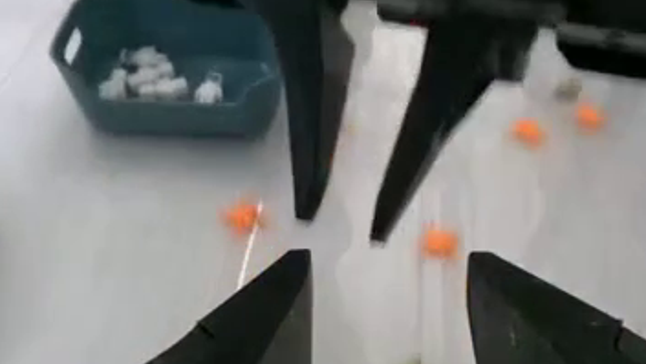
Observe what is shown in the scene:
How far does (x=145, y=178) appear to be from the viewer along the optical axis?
1.289ft

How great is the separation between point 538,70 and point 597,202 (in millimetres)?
147

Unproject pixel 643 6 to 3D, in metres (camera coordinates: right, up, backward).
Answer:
(0.084, 0.046, -0.152)

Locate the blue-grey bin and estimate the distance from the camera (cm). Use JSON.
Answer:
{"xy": [172, 64], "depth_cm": 46.5}

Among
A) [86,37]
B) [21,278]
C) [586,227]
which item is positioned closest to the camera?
[21,278]

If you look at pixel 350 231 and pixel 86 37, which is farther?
pixel 86 37

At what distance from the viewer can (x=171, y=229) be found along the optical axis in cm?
36.7

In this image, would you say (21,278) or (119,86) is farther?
(119,86)

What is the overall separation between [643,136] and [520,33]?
352mm

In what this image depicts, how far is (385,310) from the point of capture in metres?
0.340

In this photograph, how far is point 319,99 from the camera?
0.191 m

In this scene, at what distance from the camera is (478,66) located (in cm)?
17.3

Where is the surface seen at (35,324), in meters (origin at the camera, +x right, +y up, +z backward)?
(-0.153, -0.076, -0.320)

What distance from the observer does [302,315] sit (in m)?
0.088

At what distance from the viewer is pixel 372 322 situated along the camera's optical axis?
33.4 centimetres

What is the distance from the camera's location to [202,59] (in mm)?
471

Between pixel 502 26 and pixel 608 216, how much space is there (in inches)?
11.12

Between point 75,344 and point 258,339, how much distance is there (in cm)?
28.0
